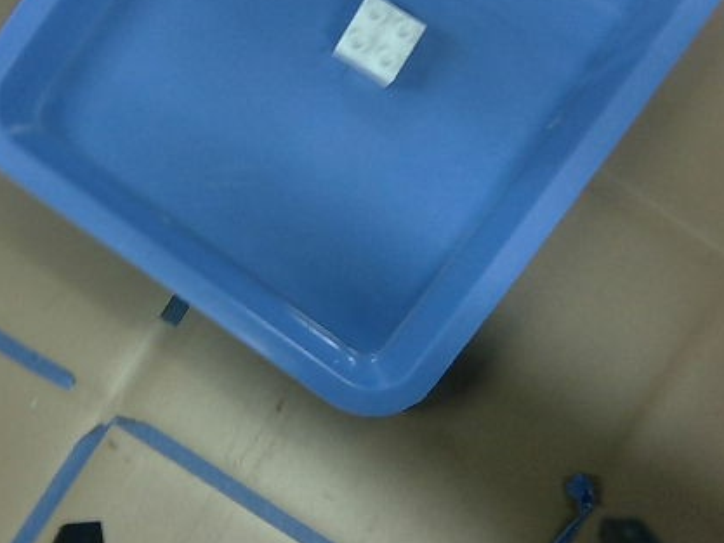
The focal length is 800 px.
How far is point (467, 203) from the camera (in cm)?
41.6
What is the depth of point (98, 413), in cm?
42.3
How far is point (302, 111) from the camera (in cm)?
41.1
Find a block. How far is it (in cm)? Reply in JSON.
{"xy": [382, 33], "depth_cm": 38.8}
